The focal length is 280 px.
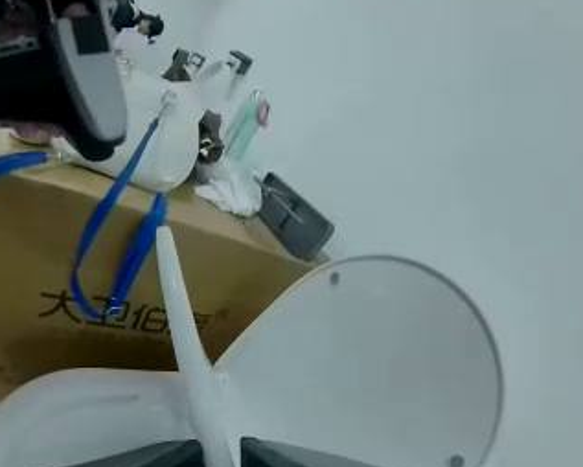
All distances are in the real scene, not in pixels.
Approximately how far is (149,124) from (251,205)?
32.2cm

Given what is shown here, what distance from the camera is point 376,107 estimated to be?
81.2 cm

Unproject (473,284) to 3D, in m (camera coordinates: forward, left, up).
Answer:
(0.492, -0.339, -0.077)

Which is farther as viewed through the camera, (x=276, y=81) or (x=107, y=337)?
(x=276, y=81)

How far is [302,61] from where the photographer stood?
46.69 inches

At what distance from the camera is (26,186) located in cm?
27.0

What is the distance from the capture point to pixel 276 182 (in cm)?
79.2

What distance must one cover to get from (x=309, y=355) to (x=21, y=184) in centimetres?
47.5

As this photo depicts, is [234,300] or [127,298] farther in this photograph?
[234,300]

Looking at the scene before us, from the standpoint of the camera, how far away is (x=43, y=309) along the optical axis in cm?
36.4

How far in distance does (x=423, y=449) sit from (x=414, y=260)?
0.224 meters

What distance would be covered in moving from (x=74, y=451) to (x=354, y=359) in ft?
1.656

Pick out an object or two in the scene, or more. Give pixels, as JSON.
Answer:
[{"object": "thin white strip", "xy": [182, 346]}]

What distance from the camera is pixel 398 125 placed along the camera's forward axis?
73.7cm

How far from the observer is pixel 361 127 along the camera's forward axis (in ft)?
2.711

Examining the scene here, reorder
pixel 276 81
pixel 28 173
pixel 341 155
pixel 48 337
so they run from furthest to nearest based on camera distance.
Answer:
pixel 276 81, pixel 341 155, pixel 48 337, pixel 28 173

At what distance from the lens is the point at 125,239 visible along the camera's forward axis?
387 millimetres

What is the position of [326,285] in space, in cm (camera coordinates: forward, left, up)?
(42.8, -5.5, -7.8)
